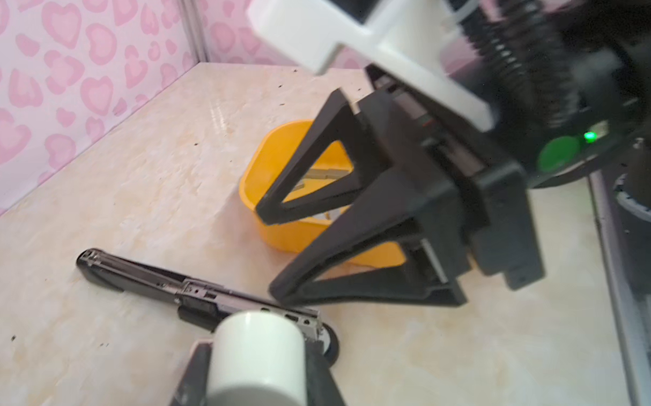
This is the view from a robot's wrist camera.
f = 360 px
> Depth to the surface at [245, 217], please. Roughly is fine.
435mm
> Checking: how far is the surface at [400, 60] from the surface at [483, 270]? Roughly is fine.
80mm
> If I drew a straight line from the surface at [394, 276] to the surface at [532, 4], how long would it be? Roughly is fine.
107mm
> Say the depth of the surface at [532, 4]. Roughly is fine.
107mm
